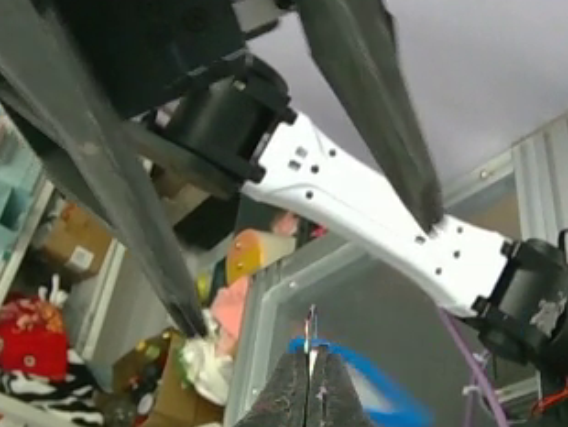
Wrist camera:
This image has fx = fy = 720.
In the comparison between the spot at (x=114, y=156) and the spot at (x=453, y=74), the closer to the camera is the spot at (x=114, y=156).
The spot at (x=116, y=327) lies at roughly 248.6 cm from the camera.
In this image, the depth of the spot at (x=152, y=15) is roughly 17.3 cm.
